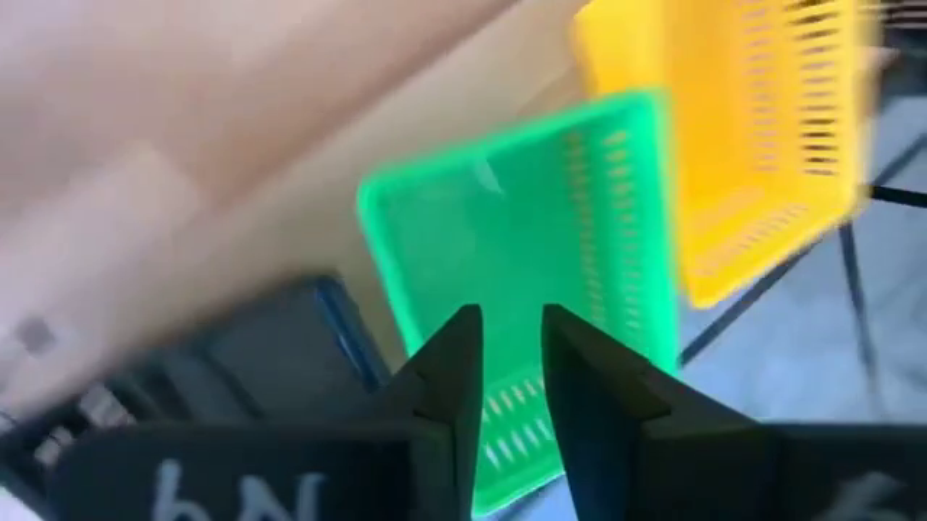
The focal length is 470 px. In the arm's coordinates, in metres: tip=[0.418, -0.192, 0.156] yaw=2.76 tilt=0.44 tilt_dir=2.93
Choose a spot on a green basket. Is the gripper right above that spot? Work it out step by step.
Green basket: pixel (513, 225)
Spot straight below the gripper: (370, 228)
Error right in the image ≈ 0.076 m
Error up in the image ≈ -0.003 m
Image right, in the arm's axes = (cos(yaw), sin(yaw)) = (cos(2.76), sin(2.76)) = (-0.928, 0.372)
Image up, in the arm's axes = (-sin(yaw), cos(yaw)) = (-0.372, -0.928)
Move = error right · image right + error up · image up = 0.076 · (-0.928, 0.372) + (-0.003) · (-0.372, -0.928) = (-0.069, 0.031) m
New position = tip + move = (0.418, -0.192) + (-0.069, 0.031) = (0.349, -0.161) m
Distance to move = √((-0.069)² + 0.031²) = 0.076 m
Lined up (within 0.02 m)? 0.076 ≥ 0.02, so no
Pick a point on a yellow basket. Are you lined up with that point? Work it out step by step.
Yellow basket: pixel (751, 60)
Spot straight below the gripper: (370, 228)
Error right in the image ≈ 0.211 m
Error up in the image ≈ 0.085 m
Image right, in the arm's axes = (cos(yaw), sin(yaw)) = (cos(2.76), sin(2.76)) = (-0.928, 0.372)
Image up, in the arm's axes = (-sin(yaw), cos(yaw)) = (-0.372, -0.928)
Move = error right · image right + error up · image up = 0.211 · (-0.928, 0.372) + 0.085 · (-0.372, -0.928) = (-0.227, 0.000) m
New position = tip + move = (0.418, -0.192) + (-0.227, 0.000) = (0.191, -0.192) m
Distance to move = √((-0.227)² + 0.000²) = 0.227 m
Lined up (within 0.02 m)? 0.227 ≥ 0.02, so no
